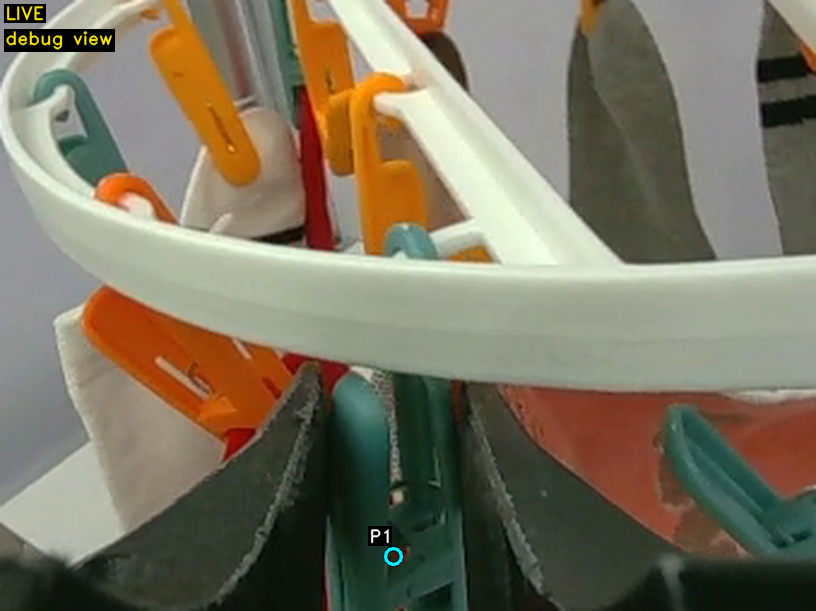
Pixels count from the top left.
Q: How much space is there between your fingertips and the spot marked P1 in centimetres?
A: 2.6 centimetres
